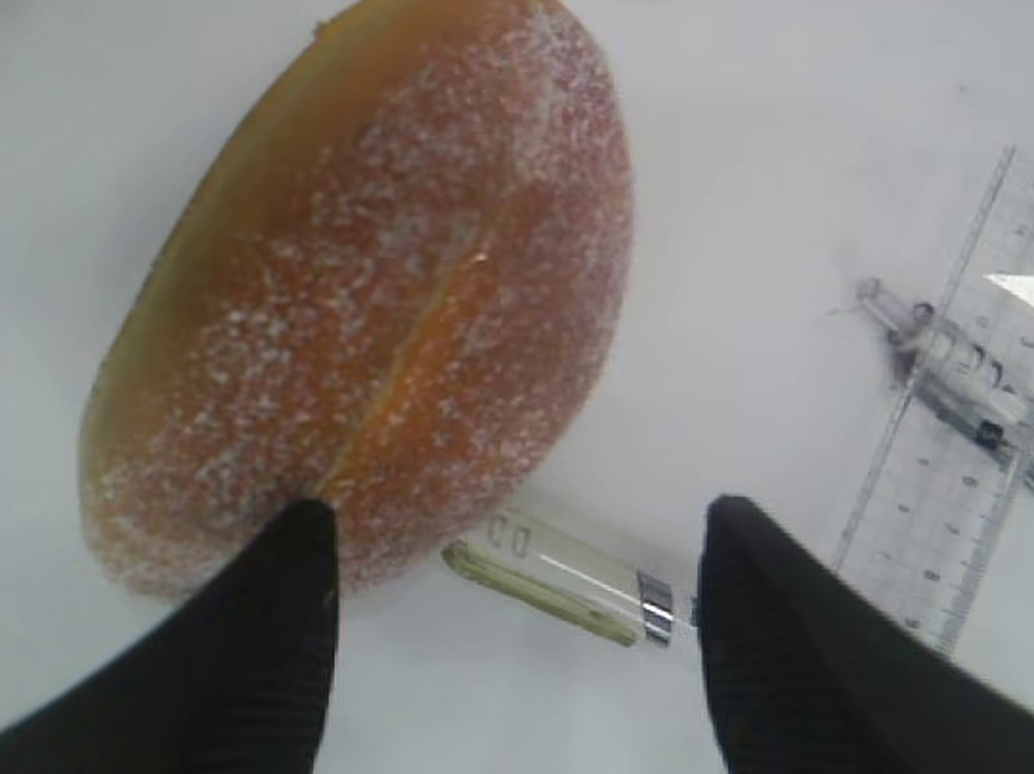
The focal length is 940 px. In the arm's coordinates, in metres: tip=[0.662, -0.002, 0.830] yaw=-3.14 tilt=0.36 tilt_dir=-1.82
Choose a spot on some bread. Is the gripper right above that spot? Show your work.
Bread: pixel (371, 322)
Spot straight below the gripper: (503, 523)
Offset right in the image ≈ -0.020 m
Offset up in the image ≈ 0.031 m
Image right, in the arm's axes = (cos(yaw), sin(yaw)) = (cos(-3.14), sin(-3.14)) = (-1.000, -0.002)
Image up, in the arm's axes = (-sin(yaw), cos(yaw)) = (0.002, -1.000)
Move = offset right * image right + offset up * image up = -0.020 * (-1.000, -0.002) + 0.031 * (0.002, -1.000) = (0.020, -0.031) m
Goal = tip + move = (0.662, -0.002) + (0.020, -0.031) = (0.682, -0.033) m
Length of the move = sqrt(0.020^2 + (-0.031)^2) = 0.037 m
Lined up (within 0.02 m)? 0.037 >= 0.02, so no
